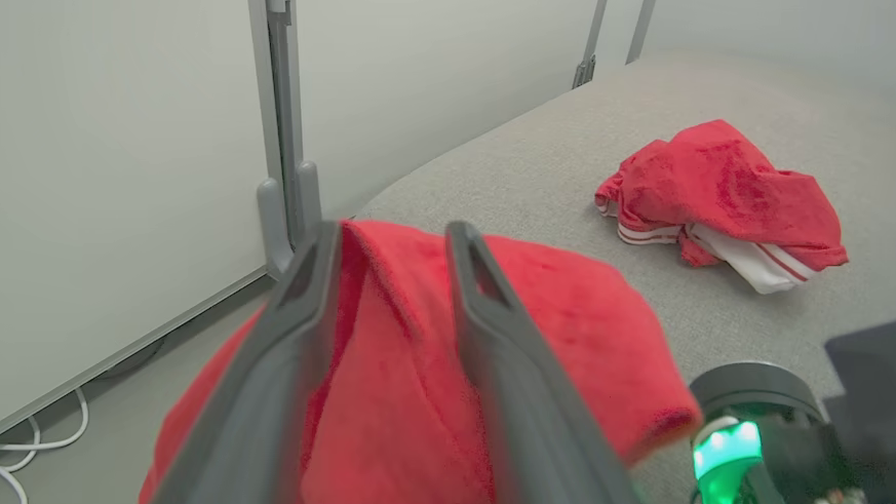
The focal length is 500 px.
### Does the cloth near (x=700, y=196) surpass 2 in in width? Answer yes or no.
yes

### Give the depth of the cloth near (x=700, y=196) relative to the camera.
17.0 in

